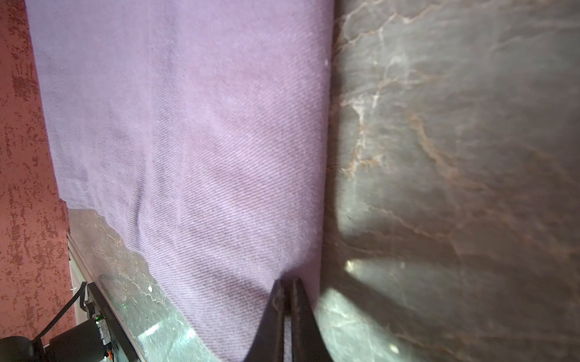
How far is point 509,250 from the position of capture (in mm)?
66

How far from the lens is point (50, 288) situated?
51.7 centimetres

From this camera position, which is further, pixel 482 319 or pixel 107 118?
pixel 107 118

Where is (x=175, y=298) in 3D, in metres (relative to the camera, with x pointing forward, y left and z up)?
(0.144, 0.079, -0.076)

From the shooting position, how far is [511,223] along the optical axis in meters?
0.064

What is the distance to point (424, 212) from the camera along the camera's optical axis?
76 millimetres

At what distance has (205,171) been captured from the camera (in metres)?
0.104

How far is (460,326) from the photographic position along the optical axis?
75mm

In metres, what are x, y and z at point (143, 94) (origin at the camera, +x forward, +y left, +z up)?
(0.129, 0.094, 0.052)

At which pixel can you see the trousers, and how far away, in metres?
[190,139], 0.108 metres

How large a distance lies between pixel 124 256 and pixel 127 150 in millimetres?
193

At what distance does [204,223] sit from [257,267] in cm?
3.5

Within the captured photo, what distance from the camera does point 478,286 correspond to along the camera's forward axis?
2.79 inches

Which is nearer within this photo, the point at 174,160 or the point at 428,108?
the point at 428,108

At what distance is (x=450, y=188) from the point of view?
0.071 metres

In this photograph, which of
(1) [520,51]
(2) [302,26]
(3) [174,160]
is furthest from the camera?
(3) [174,160]

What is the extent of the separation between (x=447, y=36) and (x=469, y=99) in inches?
0.79

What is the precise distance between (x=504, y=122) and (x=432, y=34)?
34mm
